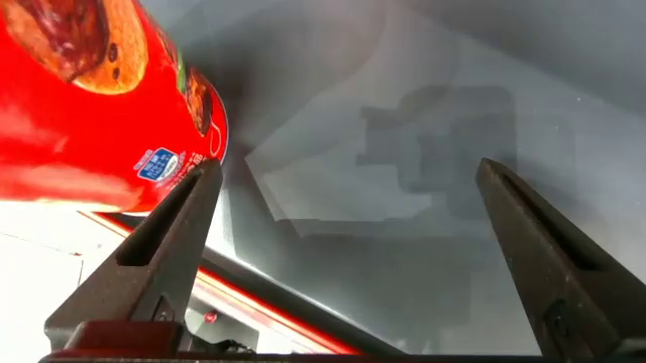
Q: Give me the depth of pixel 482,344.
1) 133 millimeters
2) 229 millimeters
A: 1
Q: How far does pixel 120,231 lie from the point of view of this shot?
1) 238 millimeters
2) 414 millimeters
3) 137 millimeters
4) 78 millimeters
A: 3
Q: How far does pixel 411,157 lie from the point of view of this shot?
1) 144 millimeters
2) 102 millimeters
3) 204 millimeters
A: 1
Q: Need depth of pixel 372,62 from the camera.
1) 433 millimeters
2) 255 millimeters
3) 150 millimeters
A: 3
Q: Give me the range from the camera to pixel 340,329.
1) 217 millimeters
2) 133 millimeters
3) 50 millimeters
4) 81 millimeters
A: 2
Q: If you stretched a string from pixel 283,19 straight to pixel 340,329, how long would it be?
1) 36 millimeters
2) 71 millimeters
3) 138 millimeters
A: 3
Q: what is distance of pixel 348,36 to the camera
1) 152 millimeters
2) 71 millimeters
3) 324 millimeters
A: 1
